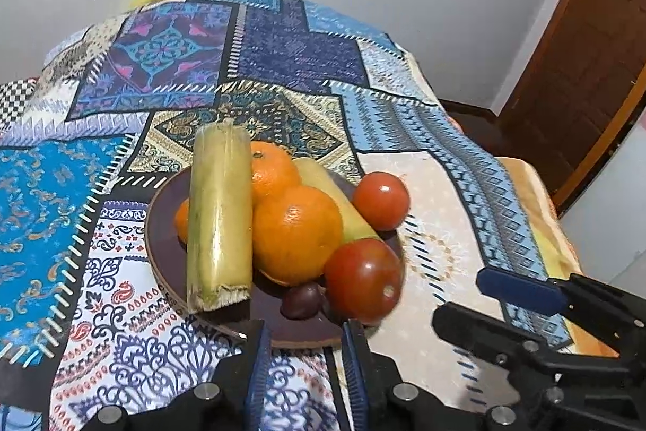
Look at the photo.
Quick check: is the yellow corn cob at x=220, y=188 less than 2 centimeters wide?
a) Yes
b) No
b
What should the robot do to move the dark brown plate at x=167, y=255 to where the yellow corn cob at x=220, y=188 is? Give the distances along the camera's left/right, up/down and forward/back.
a) right by 4.3 centimeters, up by 3.7 centimeters, back by 2.7 centimeters
b) right by 4.3 centimeters, down by 3.7 centimeters, back by 2.7 centimeters
c) left by 4.3 centimeters, down by 3.7 centimeters, back by 2.7 centimeters
d) left by 4.3 centimeters, up by 3.7 centimeters, back by 2.7 centimeters
a
